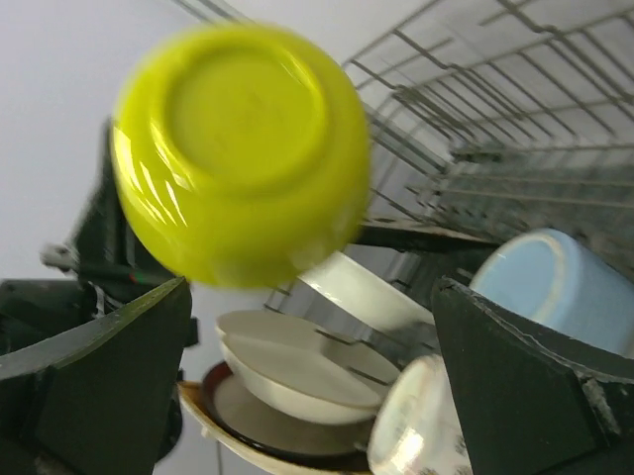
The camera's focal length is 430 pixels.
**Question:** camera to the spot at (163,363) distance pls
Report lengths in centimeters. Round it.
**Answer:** I'd estimate 12 centimeters.

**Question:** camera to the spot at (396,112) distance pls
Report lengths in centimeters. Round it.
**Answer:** I'd estimate 60 centimeters.

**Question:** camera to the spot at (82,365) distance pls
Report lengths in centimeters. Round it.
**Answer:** I'd estimate 8 centimeters.

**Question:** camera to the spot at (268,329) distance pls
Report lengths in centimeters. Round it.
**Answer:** I'd estimate 47 centimeters.

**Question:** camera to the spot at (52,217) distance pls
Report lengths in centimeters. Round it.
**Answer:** I'd estimate 55 centimeters.

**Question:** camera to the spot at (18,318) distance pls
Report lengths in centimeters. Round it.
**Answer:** I'd estimate 27 centimeters.

